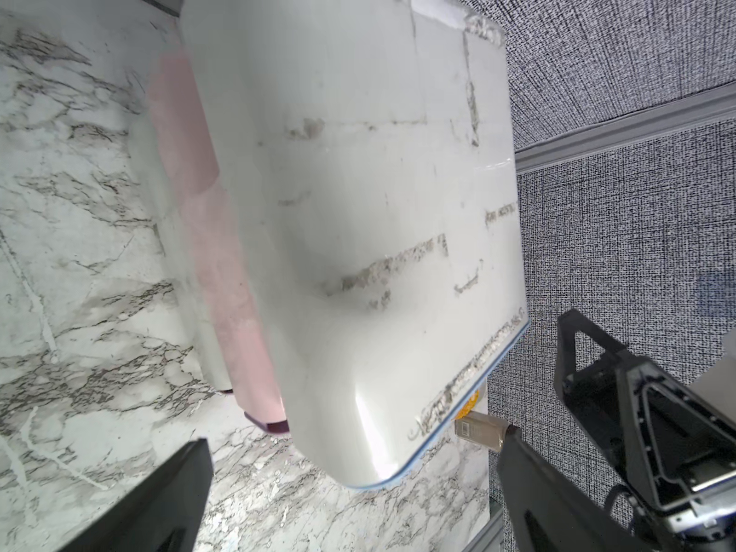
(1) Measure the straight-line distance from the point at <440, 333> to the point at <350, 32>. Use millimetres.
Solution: 118 millimeters.
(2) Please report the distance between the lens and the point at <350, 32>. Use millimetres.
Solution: 107 millimeters.
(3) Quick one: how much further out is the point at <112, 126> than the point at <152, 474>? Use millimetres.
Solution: 162 millimeters.
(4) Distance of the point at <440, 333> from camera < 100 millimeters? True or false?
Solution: False.
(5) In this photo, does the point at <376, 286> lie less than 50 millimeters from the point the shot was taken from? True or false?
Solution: False.
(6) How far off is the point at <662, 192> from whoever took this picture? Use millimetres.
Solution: 553 millimeters.
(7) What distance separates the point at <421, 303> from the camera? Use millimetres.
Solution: 136 millimeters.
